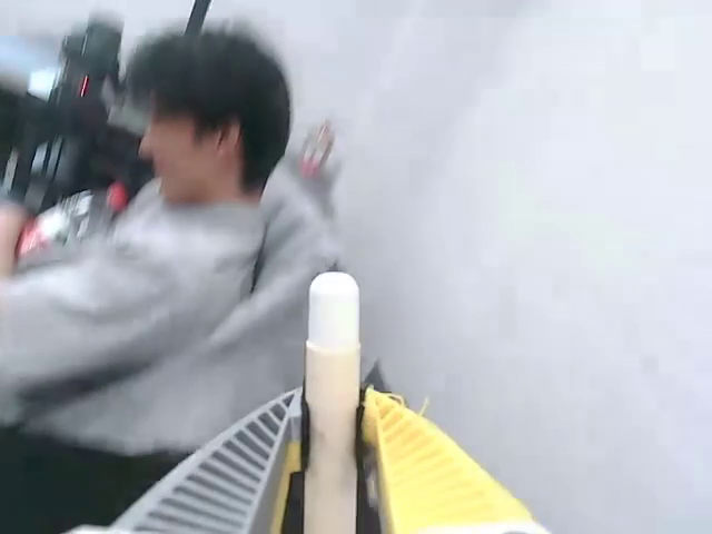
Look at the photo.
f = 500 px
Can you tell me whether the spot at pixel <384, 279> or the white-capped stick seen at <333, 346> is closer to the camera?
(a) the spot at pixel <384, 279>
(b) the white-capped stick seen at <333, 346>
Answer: (b) the white-capped stick seen at <333, 346>
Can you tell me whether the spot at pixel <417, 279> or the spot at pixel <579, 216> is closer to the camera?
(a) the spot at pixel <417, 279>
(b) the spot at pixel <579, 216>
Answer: (b) the spot at pixel <579, 216>
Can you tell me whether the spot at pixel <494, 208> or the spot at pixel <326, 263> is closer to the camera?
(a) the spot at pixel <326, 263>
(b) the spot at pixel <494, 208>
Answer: (a) the spot at pixel <326, 263>
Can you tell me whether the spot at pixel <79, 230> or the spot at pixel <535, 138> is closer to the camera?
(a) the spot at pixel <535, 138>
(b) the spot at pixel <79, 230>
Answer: (b) the spot at pixel <79, 230>
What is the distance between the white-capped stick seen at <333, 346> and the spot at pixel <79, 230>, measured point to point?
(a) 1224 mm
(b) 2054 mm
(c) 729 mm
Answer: (c) 729 mm
